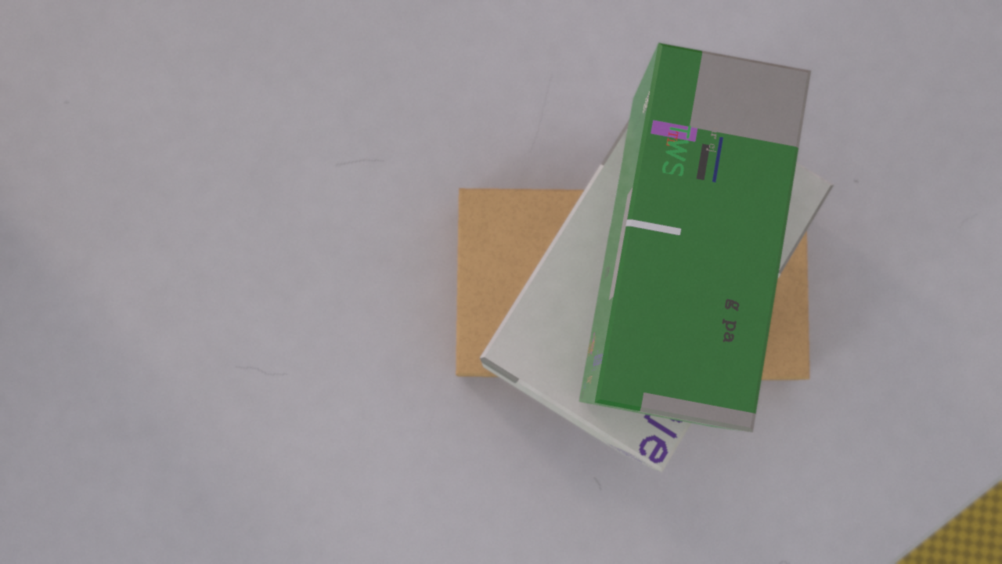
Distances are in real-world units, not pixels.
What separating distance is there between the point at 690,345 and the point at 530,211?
0.408ft

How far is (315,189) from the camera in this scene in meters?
0.335

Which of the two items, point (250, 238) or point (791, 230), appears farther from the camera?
point (250, 238)

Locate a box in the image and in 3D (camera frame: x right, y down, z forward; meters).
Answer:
(697,239), at (0.036, -0.008, 0.199)

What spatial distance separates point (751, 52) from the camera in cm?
34.0

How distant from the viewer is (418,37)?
0.340 metres

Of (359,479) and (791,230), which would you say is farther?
(359,479)

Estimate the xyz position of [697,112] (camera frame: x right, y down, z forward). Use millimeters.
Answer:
(37, -32, 202)

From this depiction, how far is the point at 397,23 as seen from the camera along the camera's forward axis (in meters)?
0.341

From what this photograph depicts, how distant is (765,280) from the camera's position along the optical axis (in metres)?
0.198

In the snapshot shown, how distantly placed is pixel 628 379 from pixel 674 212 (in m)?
0.032

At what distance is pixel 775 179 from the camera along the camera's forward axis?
200mm

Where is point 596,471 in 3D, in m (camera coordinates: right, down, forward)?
(0.029, 0.058, 0.326)

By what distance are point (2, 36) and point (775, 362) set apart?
260mm

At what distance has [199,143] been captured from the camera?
336mm

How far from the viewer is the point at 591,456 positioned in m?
0.327

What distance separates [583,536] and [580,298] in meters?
0.113

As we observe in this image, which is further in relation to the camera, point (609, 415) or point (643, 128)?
point (609, 415)
